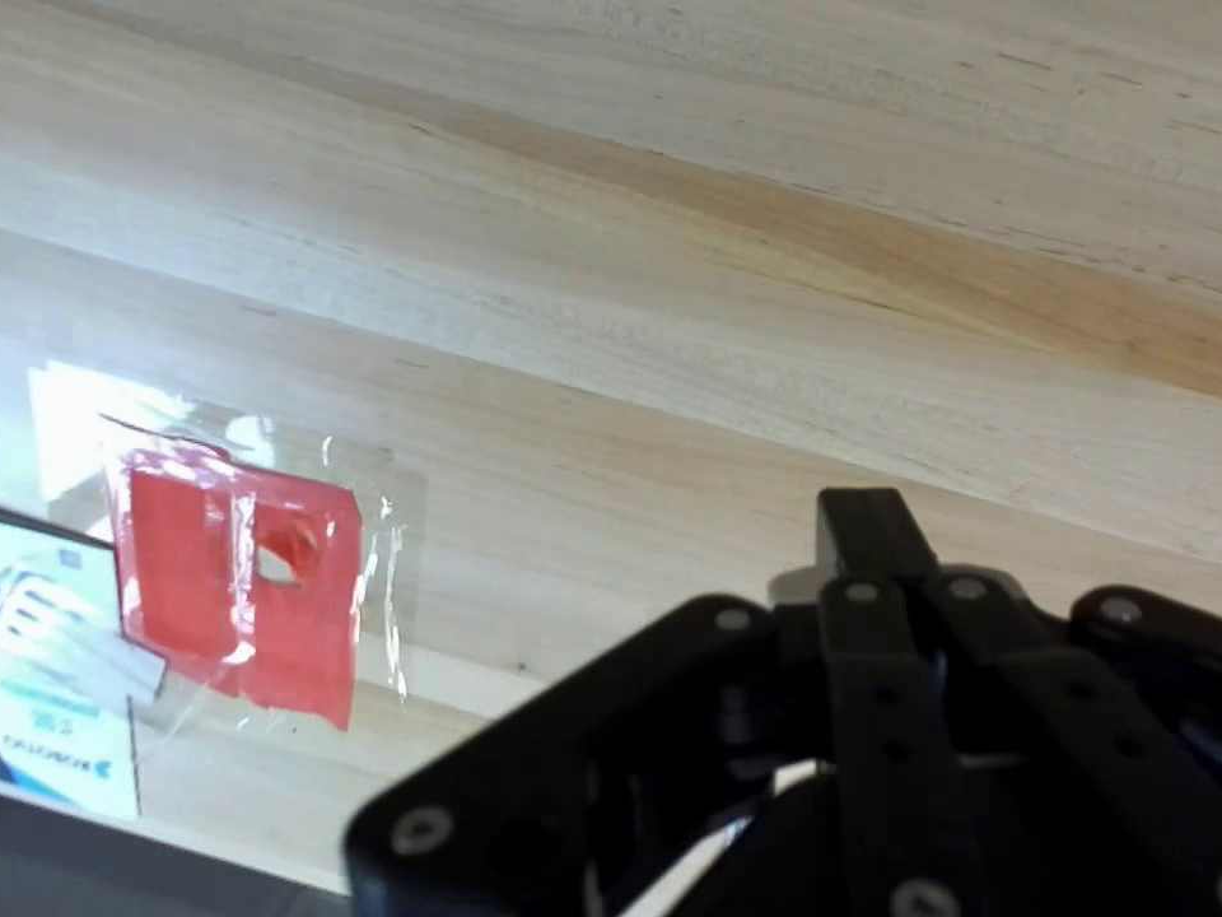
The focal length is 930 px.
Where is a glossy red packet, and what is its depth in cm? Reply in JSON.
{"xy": [233, 533], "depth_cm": 45.3}
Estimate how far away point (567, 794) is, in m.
0.09
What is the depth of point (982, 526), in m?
0.38
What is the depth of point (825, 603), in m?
0.13
